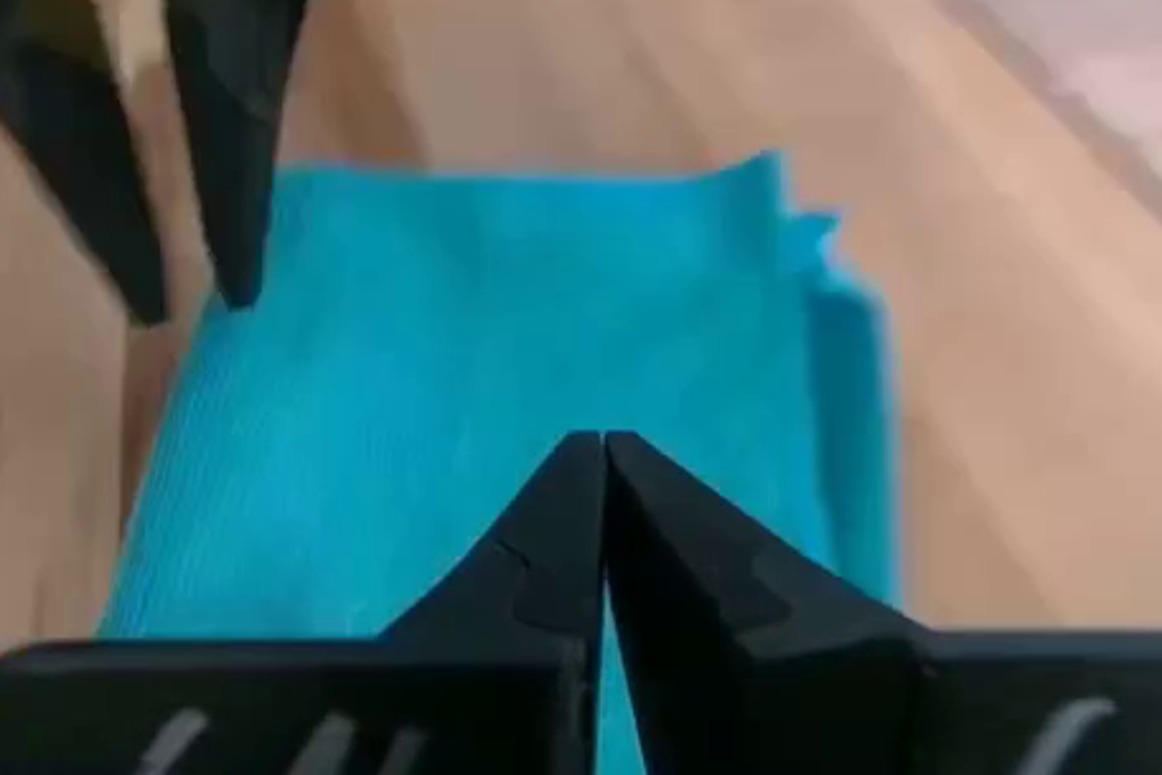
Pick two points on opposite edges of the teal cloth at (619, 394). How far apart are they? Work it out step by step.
True size ≈ 16.4 cm
Edge pixels: (167, 407), (887, 387)
Size in pixels = sqrt((887 - 167)^2 + (407 - 387)^2) = 720 px
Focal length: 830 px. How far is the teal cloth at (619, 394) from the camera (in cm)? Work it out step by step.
Distance from the camera = focal length * true size / size in pixels = 830 * 16.4 / 720 = 18.9 cm
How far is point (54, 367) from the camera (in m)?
0.211
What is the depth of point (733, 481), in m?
0.170
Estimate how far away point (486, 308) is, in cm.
20.1
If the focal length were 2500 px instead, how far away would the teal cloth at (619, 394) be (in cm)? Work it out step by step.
Distance from the camera = focal length * true size / size in pixels = 2500 * 16.4 / 720 = 56.9 cm
